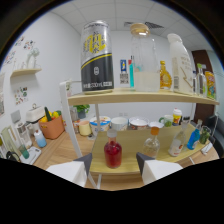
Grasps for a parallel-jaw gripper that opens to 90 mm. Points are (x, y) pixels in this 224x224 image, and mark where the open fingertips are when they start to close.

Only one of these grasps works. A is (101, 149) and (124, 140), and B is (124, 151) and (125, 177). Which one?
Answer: A

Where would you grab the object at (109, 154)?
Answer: [[100, 149], [125, 139]]

